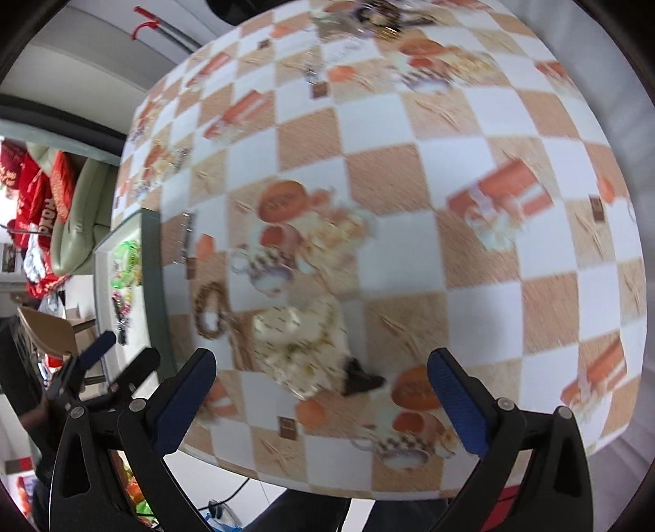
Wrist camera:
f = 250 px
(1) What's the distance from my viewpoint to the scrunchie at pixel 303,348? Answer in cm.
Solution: Maybe 18.0 centimetres.
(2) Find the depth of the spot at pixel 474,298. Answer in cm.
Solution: Somewhere near 16.8 centimetres.
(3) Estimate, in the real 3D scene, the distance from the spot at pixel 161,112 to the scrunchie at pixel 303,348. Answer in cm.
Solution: About 48.8 centimetres apart.
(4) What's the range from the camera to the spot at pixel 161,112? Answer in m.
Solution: 0.326 metres from the camera.
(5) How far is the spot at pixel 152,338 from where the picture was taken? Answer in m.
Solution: The depth is 0.251 metres.
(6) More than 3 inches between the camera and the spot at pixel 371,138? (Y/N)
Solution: Y
